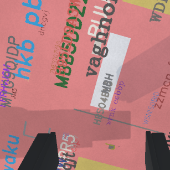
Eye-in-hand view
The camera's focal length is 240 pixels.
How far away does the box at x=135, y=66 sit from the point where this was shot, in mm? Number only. 126
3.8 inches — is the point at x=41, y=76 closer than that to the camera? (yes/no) No
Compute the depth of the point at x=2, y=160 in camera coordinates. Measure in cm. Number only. 16.5
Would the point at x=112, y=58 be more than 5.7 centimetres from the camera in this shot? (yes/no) Yes
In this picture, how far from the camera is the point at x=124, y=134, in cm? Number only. 14.4
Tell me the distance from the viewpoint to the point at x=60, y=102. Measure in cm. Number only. 14.2
